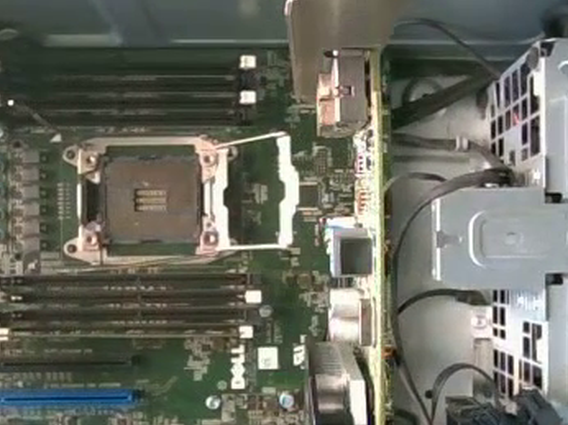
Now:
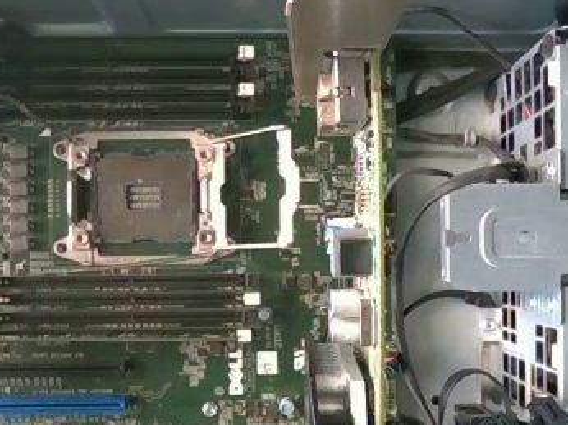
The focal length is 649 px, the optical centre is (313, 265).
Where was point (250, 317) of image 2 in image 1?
[251, 314]
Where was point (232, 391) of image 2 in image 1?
[234, 385]
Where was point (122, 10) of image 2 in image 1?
[130, 22]
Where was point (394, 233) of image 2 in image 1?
[390, 234]
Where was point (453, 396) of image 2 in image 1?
[445, 389]
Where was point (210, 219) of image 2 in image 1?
[214, 220]
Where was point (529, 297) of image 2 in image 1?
[517, 295]
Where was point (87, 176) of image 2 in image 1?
[96, 180]
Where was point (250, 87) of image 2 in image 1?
[251, 95]
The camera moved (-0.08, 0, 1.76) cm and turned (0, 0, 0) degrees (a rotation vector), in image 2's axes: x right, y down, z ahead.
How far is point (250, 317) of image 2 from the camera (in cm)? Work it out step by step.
Same point in image 1: (251, 314)
Lens distortion: small
Corrected for the turn = (251, 314) rotated by (0, 0, 0) degrees = (251, 314)
Shift in y = 314 - 317 = -3 px, too small to triangulate
Depth by eye ≈ 36.5 cm
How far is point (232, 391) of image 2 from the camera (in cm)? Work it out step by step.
Same point in image 1: (234, 385)
Lens distortion: small
Corrected for the turn = (234, 385) rotated by (0, 0, 0) degrees = (234, 385)
Shift in y = 385 - 391 = -6 px, too small to triangulate
Depth by eye ≈ 36.8 cm
